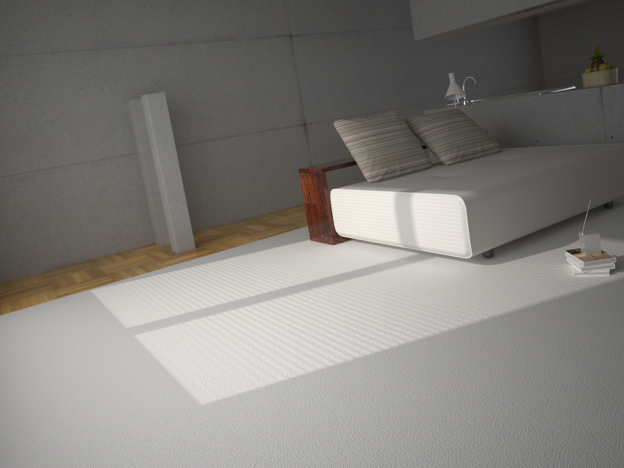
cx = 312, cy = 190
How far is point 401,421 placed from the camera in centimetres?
206

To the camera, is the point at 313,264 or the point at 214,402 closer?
the point at 214,402

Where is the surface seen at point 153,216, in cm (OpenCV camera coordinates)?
(-180, 29, 615)

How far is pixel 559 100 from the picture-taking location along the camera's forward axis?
5.78m

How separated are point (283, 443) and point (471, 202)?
7.01 feet

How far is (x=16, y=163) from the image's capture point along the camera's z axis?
18.6ft

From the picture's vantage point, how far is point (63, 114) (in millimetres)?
5894

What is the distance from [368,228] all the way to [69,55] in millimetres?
3887

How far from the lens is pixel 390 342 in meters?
2.75

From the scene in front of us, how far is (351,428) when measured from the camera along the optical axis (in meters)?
2.07

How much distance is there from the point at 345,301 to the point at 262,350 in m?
0.73

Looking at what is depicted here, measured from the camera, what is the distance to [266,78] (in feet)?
23.6

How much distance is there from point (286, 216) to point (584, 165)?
3.57 m

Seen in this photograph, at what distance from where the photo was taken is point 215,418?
2.30 meters

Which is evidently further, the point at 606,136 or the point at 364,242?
the point at 606,136

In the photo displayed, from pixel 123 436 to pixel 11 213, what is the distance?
420cm

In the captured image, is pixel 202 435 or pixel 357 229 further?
pixel 357 229

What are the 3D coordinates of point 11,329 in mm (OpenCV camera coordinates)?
(-2222, 1030, 3988)

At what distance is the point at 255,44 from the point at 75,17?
219 cm

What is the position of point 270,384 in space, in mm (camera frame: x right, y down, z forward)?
(-195, 903, 2518)

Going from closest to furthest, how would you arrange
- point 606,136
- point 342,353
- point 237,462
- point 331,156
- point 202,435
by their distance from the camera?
point 237,462 < point 202,435 < point 342,353 < point 606,136 < point 331,156

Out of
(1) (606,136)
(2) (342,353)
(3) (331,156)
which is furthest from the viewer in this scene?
(3) (331,156)

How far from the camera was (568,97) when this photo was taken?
18.7ft
